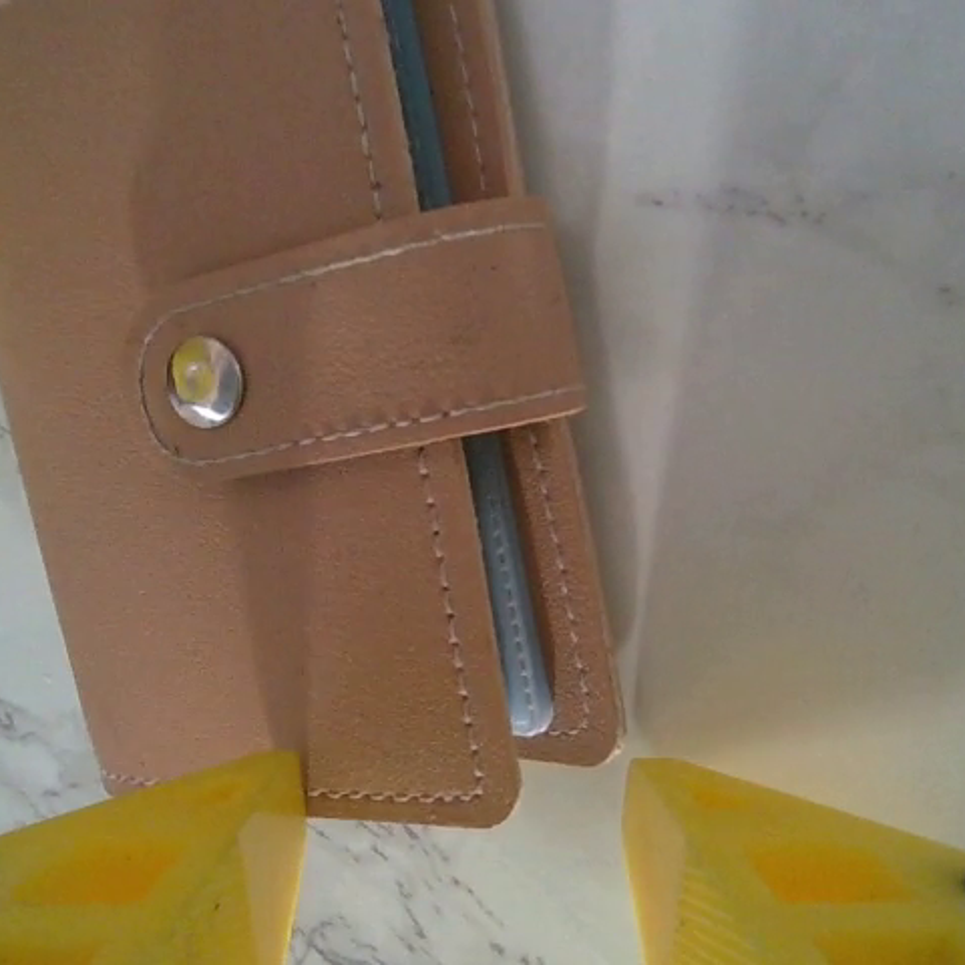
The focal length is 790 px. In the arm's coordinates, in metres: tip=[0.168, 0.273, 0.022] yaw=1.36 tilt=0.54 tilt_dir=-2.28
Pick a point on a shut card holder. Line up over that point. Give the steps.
Shut card holder: at (280, 604)
Spot straight below the gripper: (465, 794)
Gap right in the image ≈ -0.018 m
Gap up in the image ≈ 0.023 m
Image right, in the arm's axes = (cos(yaw), sin(yaw)) = (cos(1.36), sin(1.36)) = (0.209, 0.978)
Image up, in the arm's axes = (-sin(yaw), cos(yaw)) = (-0.978, 0.209)
Move = gap right * image right + gap up * image up = -0.018 * (0.209, 0.978) + 0.023 * (-0.978, 0.209) = (-0.026, -0.013) m
Target = tip + move = (0.168, 0.273) + (-0.026, -0.013) = (0.142, 0.260) m
Distance to move = sqrt((-0.026)^2 + (-0.013)^2) = 0.029 m
Already lined up (within 0.02 m)? 0.029 >= 0.02, so no
